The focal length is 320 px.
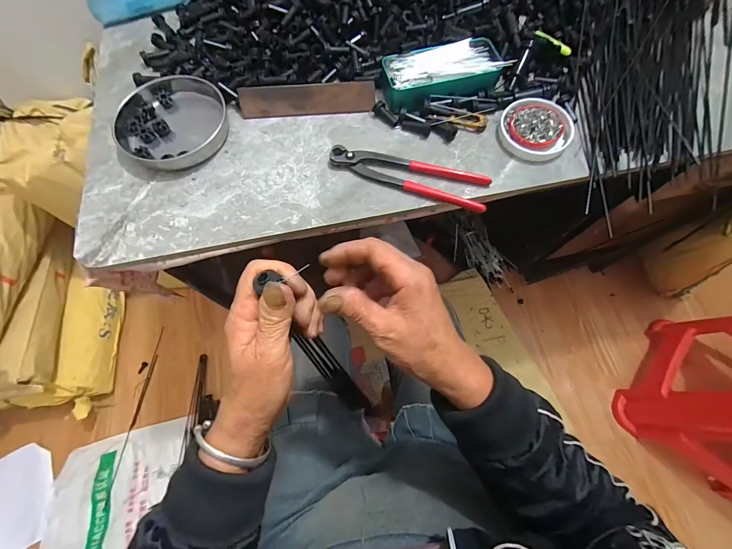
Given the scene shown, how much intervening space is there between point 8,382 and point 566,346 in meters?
1.674

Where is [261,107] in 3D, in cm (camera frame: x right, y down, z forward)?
(-14.6, -23.3, 45.2)

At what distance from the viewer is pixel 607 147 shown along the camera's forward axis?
1.372ft

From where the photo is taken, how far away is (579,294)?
4.046ft

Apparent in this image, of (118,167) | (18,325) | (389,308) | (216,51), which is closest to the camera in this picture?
(389,308)

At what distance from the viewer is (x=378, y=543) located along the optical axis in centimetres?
29.8

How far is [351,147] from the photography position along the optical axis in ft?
1.405

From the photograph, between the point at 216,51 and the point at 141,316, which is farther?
the point at 141,316

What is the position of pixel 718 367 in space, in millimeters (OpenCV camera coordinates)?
(1315, 348, 1211)

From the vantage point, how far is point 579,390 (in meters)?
1.100

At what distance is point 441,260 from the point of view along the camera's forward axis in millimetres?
1267

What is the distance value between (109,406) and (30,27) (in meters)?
1.063

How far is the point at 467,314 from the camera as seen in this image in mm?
1168

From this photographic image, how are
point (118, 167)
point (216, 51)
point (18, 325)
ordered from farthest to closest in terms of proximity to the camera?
point (18, 325), point (216, 51), point (118, 167)

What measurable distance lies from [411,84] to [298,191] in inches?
8.21

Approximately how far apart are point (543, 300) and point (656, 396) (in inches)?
16.22

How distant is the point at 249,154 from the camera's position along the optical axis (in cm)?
43.0

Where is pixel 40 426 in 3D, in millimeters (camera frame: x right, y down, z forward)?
(-1076, 503, 1072)

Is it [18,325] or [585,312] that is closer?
[18,325]

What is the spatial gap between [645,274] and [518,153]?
117.1 cm

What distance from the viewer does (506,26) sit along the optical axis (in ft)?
1.561

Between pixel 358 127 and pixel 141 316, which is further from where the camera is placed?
pixel 141 316

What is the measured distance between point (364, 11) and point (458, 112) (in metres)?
0.209
